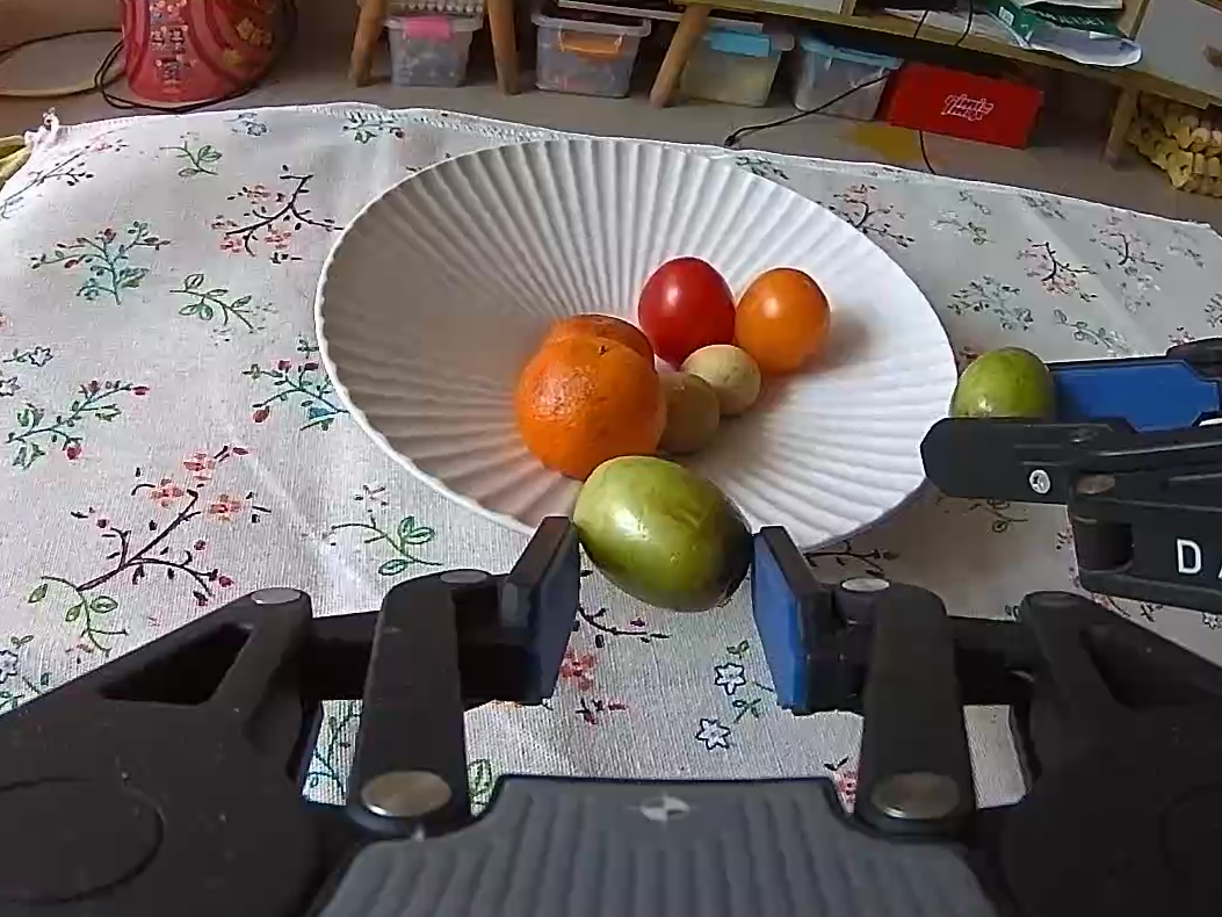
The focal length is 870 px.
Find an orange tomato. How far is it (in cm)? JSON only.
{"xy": [780, 319], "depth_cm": 28.5}
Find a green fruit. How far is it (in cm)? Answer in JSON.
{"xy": [662, 532], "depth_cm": 14.6}
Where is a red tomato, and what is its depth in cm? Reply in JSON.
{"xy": [685, 308], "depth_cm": 29.1}
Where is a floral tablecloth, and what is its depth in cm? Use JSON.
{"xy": [110, 433], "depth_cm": 23.4}
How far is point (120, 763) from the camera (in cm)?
5.6
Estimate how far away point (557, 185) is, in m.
0.34
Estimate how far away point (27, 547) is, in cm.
19.5
